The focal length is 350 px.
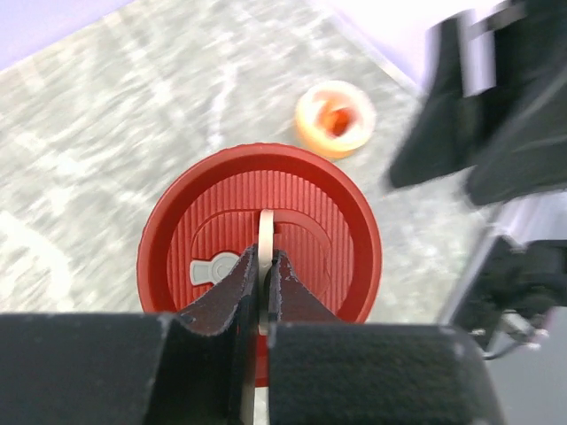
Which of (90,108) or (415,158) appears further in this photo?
(90,108)

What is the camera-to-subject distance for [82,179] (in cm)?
45.6

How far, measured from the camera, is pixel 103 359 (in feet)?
0.10

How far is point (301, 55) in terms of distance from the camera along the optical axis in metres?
0.62

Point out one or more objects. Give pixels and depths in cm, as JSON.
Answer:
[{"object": "round red lid", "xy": [328, 222], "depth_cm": 16.5}]

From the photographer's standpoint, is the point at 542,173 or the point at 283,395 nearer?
the point at 283,395

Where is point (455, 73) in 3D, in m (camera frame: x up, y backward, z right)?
(0.090, -0.219, 0.110)

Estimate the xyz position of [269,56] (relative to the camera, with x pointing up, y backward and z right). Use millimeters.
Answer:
(278, -605, -22)

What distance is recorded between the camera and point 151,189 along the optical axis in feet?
1.56

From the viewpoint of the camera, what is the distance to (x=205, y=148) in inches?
20.32

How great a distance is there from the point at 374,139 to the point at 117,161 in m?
0.41

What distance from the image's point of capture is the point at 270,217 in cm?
14.6

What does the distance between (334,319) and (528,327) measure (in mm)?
616

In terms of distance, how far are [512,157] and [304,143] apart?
0.42 m

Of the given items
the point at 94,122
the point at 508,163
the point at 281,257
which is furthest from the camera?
the point at 94,122

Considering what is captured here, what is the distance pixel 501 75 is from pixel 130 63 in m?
0.51

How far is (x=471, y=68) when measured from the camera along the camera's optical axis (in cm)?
22.1

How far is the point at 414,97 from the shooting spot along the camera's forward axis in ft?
2.18
